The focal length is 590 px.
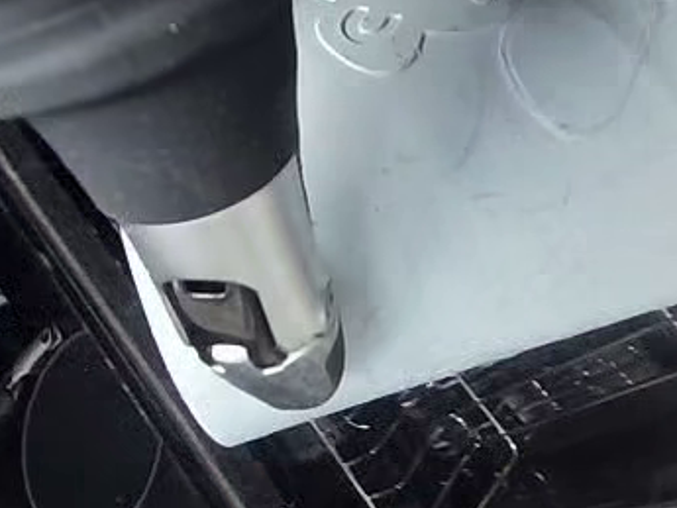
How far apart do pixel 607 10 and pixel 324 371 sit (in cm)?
7.4

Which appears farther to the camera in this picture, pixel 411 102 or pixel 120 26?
pixel 411 102

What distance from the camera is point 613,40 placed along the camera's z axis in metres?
0.100

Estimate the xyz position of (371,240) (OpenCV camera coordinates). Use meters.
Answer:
(0.005, -0.002, 0.096)

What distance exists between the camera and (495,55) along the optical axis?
9.7 centimetres

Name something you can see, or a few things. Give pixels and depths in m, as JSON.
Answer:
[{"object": "cup", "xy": [568, 122], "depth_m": 0.100}]

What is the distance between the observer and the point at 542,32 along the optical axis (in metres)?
0.098

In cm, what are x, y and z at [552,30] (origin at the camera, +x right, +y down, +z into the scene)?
(3.4, -3.6, 9.8)

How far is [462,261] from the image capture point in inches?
3.89

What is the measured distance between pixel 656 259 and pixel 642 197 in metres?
0.011

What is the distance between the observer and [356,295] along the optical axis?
97 millimetres

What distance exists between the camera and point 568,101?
0.099 meters

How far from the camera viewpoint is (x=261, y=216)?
68mm

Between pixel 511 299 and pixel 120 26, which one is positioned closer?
pixel 120 26

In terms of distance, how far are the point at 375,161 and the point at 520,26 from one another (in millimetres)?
33

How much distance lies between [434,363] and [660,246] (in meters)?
0.042

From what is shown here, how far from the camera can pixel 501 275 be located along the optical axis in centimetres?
10.1
